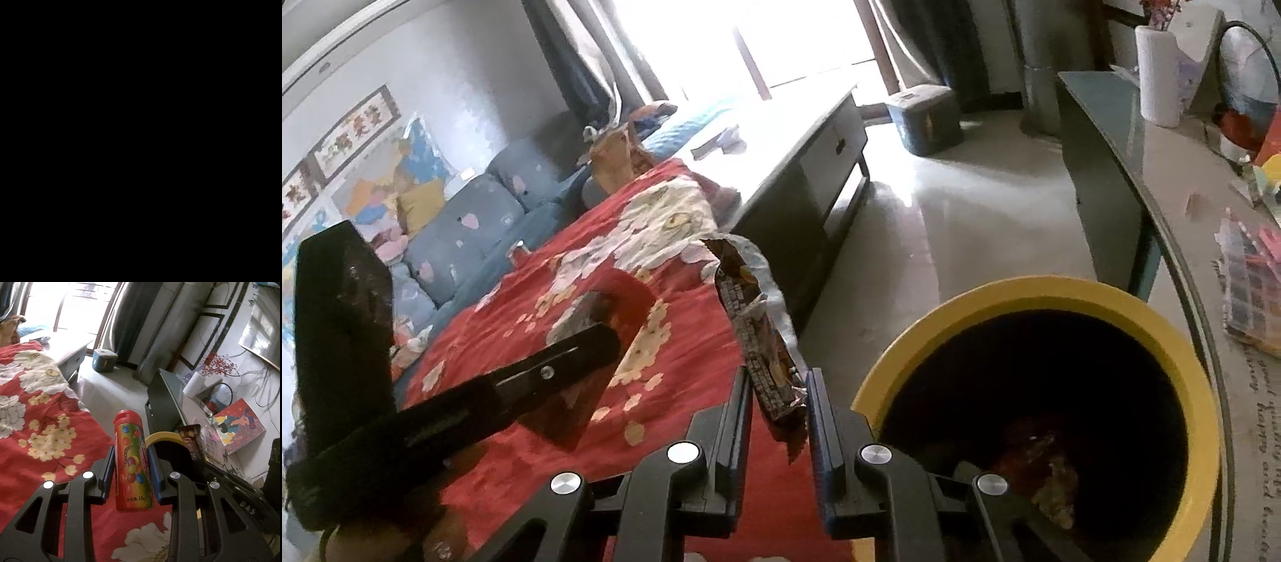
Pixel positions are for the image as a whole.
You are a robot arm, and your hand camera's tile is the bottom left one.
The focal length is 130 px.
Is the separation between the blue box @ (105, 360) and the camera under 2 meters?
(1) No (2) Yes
2
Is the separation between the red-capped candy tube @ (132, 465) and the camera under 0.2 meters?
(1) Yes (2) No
1
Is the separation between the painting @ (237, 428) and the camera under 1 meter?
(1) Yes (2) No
1
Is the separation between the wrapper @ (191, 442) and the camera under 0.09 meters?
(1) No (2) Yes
1
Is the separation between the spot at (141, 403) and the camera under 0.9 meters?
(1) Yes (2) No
2
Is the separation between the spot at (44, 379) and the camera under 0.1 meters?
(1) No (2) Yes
1
